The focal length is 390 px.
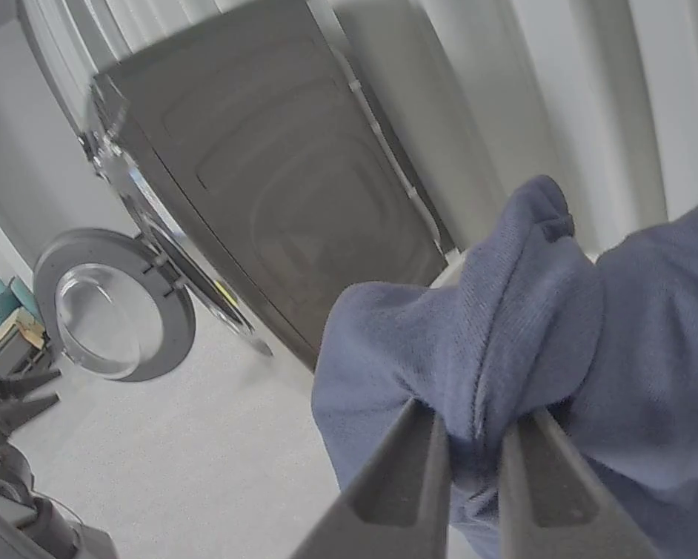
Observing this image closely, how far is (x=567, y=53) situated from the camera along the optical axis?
0.454 metres

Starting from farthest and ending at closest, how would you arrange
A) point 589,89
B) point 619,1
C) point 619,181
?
1. point 619,181
2. point 589,89
3. point 619,1

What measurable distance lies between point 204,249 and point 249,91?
0.242 metres

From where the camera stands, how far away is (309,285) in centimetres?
66.6

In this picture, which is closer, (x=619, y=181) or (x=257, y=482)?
(x=619, y=181)

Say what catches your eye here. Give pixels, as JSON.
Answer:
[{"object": "blue garment", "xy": [585, 348]}]

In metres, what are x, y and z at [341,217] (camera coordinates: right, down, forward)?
(-0.014, -0.108, 0.691)

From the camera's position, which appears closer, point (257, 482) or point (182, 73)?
point (182, 73)

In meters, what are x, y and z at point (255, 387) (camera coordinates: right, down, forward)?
(-0.305, 0.347, 1.291)

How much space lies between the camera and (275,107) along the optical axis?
586 millimetres

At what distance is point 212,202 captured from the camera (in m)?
0.553

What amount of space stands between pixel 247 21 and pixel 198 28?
8.5 centimetres

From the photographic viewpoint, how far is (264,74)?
565 millimetres

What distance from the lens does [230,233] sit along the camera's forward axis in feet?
1.887

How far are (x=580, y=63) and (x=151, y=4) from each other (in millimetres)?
1361

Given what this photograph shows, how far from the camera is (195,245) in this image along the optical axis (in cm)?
55.5

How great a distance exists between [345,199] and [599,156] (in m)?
0.461

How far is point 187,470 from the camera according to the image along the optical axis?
3.837 ft
